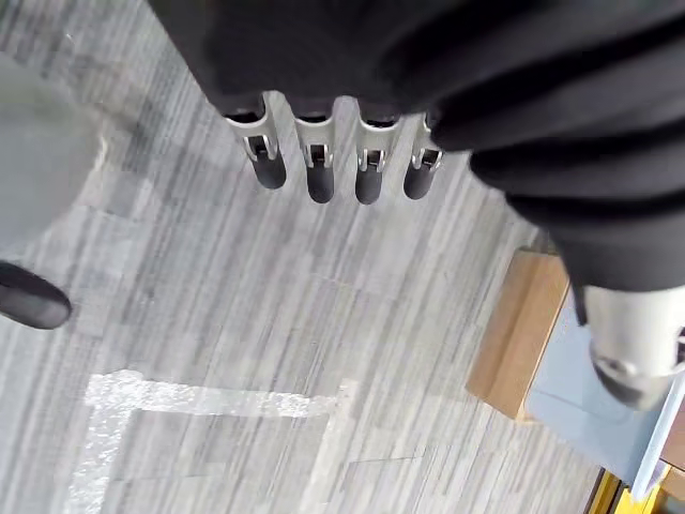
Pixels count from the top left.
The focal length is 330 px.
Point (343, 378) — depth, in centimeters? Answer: 86cm
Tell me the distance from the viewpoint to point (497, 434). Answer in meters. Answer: 1.40m
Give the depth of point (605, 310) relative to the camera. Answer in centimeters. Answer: 7cm
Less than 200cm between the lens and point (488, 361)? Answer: Yes
